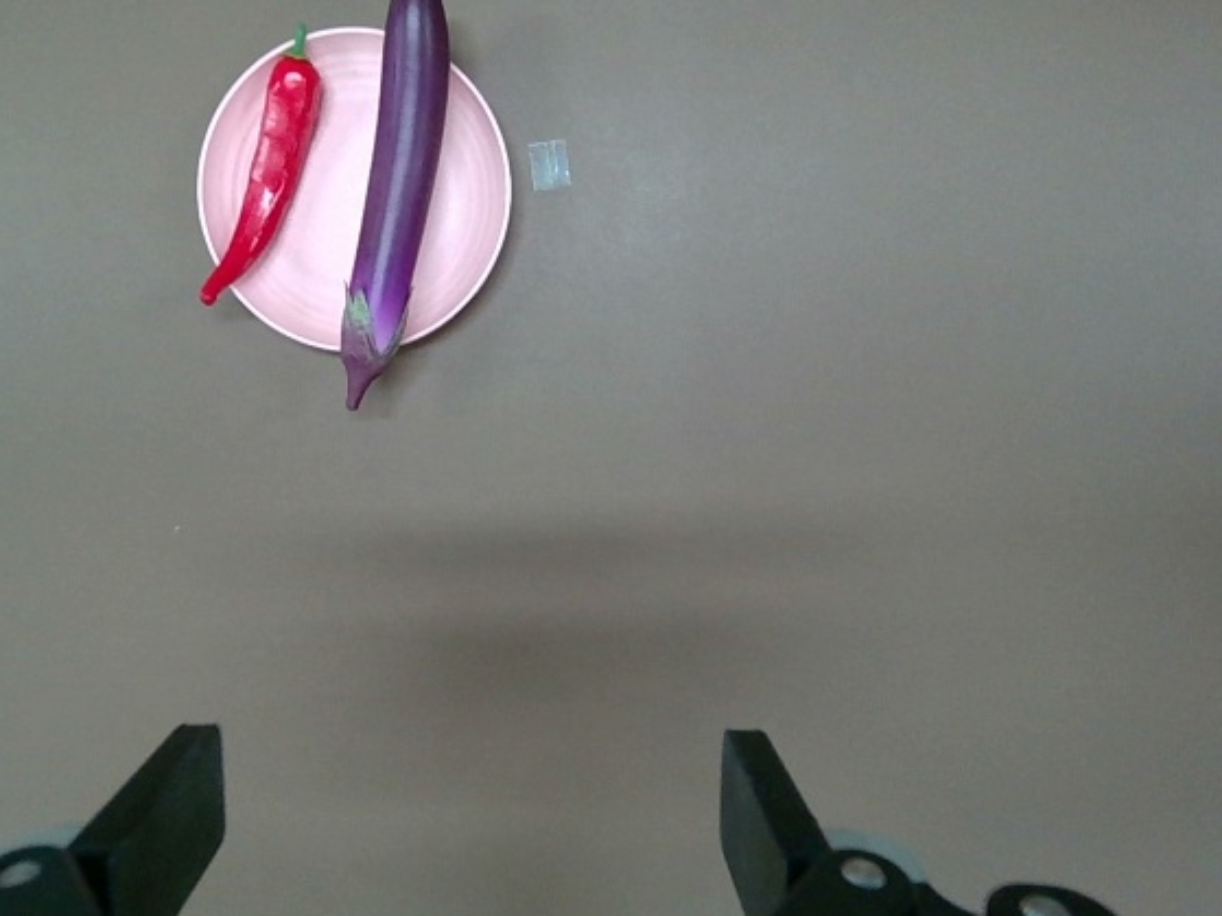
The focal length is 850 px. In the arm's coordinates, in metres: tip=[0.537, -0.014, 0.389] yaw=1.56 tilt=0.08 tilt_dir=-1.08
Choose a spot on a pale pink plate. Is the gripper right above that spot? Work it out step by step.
Pale pink plate: at (337, 221)
Where the gripper would land: (558, 441)
Offset right in the image ≈ -0.141 m
Offset up in the image ≈ 0.145 m
Image right, in the arm's axes = (cos(yaw), sin(yaw)) = (cos(1.56), sin(1.56)) = (0.011, 1.000)
Image up, in the arm's axes = (-sin(yaw), cos(yaw)) = (-1.000, 0.011)
Move = offset right × image right + offset up × image up = -0.141 × (0.011, 1.000) + 0.145 × (-1.000, 0.011) = (-0.147, -0.139) m
New position = tip + move = (0.537, -0.014) + (-0.147, -0.139) = (0.390, -0.153) m
Length of the move = √((-0.147)² + (-0.139)²) = 0.202 m
Lined up (within 0.02 m)? 0.202 ≥ 0.02, so no
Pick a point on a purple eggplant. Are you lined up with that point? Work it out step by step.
Purple eggplant: at (401, 175)
Where the gripper would land: (558, 441)
Offset right in the image ≈ -0.087 m
Offset up in the image ≈ 0.165 m
Image right, in the arm's axes = (cos(yaw), sin(yaw)) = (cos(1.56), sin(1.56)) = (0.011, 1.000)
Image up, in the arm's axes = (-sin(yaw), cos(yaw)) = (-1.000, 0.011)
Move = offset right × image right + offset up × image up = -0.087 × (0.011, 1.000) + 0.165 × (-1.000, 0.011) = (-0.166, -0.085) m
New position = tip + move = (0.537, -0.014) + (-0.166, -0.085) = (0.371, -0.099) m
Length of the move = √((-0.166)² + (-0.085)²) = 0.186 m
Lined up (within 0.02 m)? 0.186 ≥ 0.02, so no
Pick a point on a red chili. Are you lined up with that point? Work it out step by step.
Red chili: at (265, 175)
Where the gripper would land: (558, 441)
Offset right in the image ≈ -0.179 m
Offset up in the image ≈ 0.173 m
Image right, in the arm's axes = (cos(yaw), sin(yaw)) = (cos(1.56), sin(1.56)) = (0.011, 1.000)
Image up, in the arm's axes = (-sin(yaw), cos(yaw)) = (-1.000, 0.011)
Move = offset right × image right + offset up × image up = -0.179 × (0.011, 1.000) + 0.173 × (-1.000, 0.011) = (-0.175, -0.177) m
New position = tip + move = (0.537, -0.014) + (-0.175, -0.177) = (0.362, -0.191) m
Length of the move = √((-0.175)² + (-0.177)²) = 0.249 m
Lined up (within 0.02 m)? 0.249 ≥ 0.02, so no
